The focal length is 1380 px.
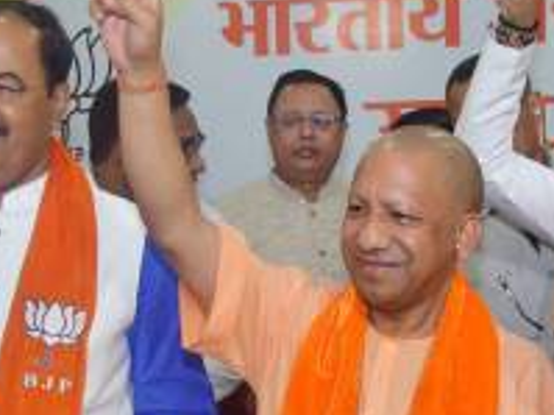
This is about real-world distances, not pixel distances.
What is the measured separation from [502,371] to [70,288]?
0.75m

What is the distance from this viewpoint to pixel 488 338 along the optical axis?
7.10 feet

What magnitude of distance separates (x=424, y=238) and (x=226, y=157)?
12.6ft

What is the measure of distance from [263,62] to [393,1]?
63 cm

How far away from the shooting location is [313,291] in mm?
2319

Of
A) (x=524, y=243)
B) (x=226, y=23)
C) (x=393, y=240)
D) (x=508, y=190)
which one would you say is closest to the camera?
(x=393, y=240)

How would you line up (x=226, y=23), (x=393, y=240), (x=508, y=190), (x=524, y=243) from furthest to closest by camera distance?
(x=226, y=23) → (x=524, y=243) → (x=508, y=190) → (x=393, y=240)

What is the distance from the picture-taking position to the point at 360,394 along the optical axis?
215 centimetres

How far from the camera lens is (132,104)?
2.17 meters

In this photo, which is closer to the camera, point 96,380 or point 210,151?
point 96,380

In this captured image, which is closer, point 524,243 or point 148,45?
point 148,45

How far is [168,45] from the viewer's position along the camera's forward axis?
6.01 metres

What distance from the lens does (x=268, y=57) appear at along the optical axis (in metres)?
5.87

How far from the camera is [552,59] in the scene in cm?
545

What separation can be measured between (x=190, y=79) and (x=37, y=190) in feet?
11.7

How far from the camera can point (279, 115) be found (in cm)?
477

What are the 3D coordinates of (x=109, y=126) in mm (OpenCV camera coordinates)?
(-511, -250, 4305)

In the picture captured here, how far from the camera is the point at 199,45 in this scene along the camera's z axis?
5958 millimetres

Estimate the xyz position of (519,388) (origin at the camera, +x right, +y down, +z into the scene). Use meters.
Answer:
(0.38, 0.28, 2.14)

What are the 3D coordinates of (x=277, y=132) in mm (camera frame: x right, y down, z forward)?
(2, -262, 4810)

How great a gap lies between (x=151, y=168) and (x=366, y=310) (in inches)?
16.1

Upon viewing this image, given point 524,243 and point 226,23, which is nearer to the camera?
point 524,243

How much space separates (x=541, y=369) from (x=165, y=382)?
26.4 inches
